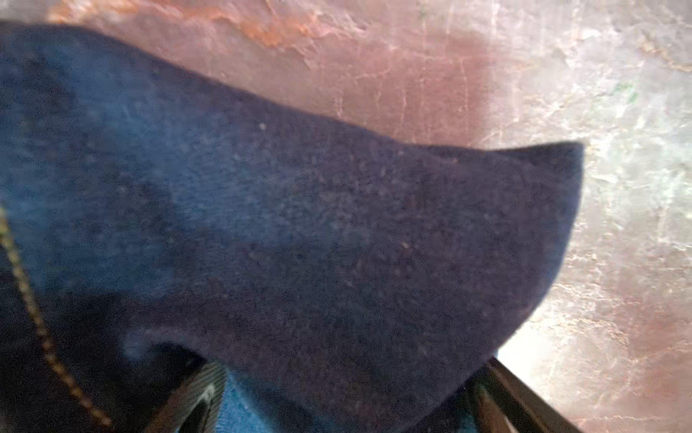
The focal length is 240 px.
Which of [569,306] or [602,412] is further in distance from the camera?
[602,412]

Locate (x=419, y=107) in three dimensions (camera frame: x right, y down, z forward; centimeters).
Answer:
(2.9, -3.8, 9.3)

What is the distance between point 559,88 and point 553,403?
0.158 metres

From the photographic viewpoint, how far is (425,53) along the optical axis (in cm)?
8.9

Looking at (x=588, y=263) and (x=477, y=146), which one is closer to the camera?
(x=477, y=146)

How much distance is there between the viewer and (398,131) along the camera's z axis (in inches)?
3.70

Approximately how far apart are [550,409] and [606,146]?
0.106 metres

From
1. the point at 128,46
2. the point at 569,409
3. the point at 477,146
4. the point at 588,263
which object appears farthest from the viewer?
the point at 569,409

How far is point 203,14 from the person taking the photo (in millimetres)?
78

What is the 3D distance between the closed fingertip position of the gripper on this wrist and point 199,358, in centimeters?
5.1

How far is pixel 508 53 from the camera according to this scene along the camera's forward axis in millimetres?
93

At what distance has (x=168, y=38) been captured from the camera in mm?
78

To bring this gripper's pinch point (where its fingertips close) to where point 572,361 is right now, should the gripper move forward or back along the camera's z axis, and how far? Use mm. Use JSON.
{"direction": "forward", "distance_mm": 38}

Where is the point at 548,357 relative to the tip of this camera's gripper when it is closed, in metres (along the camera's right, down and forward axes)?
(0.110, 0.021, 0.035)

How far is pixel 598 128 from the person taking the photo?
0.104 meters

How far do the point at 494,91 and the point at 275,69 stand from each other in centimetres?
8.3

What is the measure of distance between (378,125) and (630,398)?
0.706 ft

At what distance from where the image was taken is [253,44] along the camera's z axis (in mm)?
82

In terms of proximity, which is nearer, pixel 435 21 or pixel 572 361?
pixel 435 21

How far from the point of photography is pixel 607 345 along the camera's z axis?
13.4 cm

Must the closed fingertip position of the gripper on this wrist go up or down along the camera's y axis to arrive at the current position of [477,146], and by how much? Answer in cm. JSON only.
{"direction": "up", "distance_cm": 7.6}

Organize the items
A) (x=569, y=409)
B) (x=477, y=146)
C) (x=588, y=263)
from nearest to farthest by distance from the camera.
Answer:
(x=477, y=146), (x=588, y=263), (x=569, y=409)

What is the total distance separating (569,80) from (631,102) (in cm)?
3.2

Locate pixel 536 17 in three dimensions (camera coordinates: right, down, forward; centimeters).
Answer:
(7.2, -6.9, 9.1)

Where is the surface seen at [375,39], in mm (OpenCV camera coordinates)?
(11, -58, 86)

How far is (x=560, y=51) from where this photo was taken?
0.095 meters

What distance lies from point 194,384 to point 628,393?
9.16 inches
